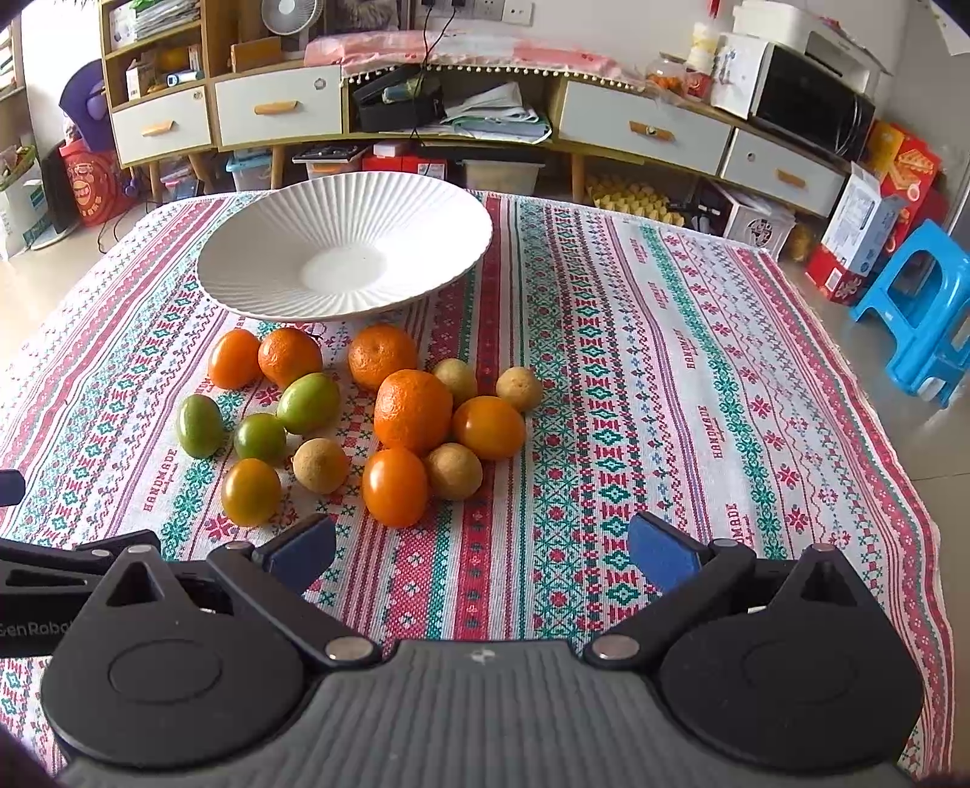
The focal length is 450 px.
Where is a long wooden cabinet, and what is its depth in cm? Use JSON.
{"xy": [642, 128], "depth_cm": 92.8}
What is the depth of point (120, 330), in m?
0.27
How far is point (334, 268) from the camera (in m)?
0.31
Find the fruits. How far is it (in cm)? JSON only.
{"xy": [388, 417], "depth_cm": 19.9}
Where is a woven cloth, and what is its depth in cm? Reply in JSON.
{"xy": [667, 394], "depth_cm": 26.3}
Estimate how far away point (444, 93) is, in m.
0.97
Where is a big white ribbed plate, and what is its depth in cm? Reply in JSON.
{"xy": [345, 255], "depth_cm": 31.9}
